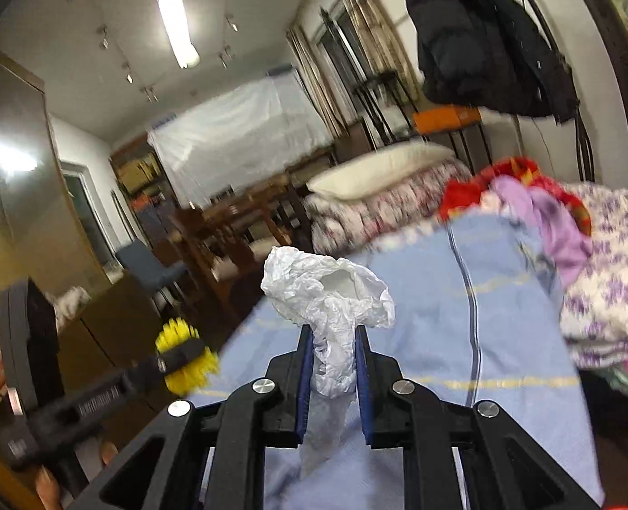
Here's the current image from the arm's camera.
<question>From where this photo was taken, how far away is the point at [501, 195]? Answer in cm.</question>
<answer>56.6 centimetres</answer>
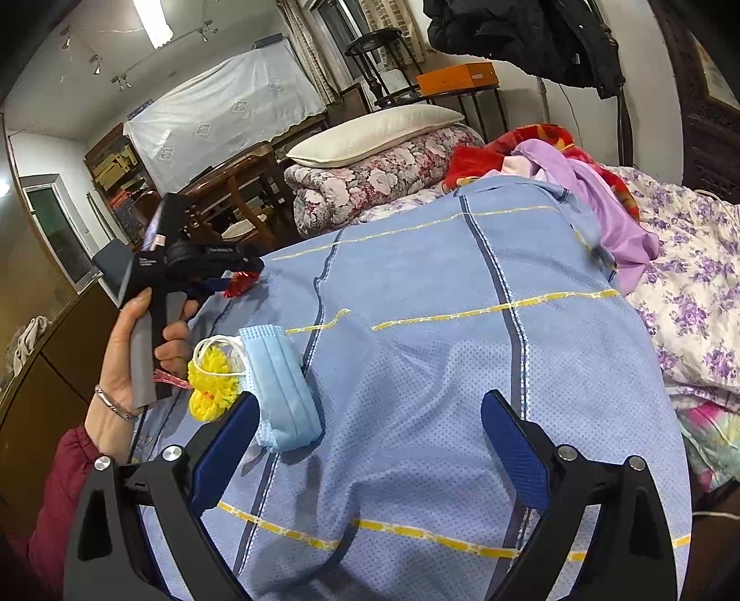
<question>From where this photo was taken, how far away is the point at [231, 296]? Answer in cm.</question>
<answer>34.8 centimetres</answer>
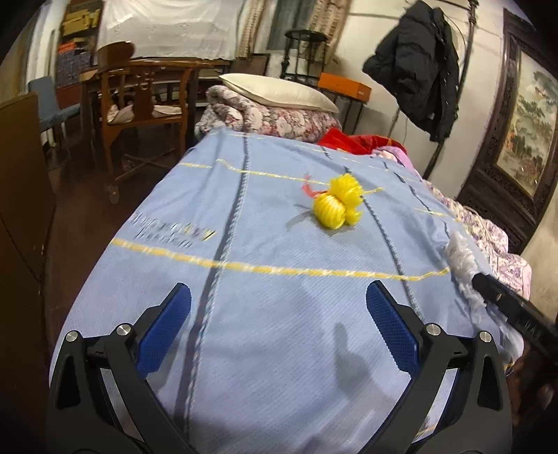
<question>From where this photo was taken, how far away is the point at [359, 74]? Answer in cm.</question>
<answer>137.0 centimetres</answer>
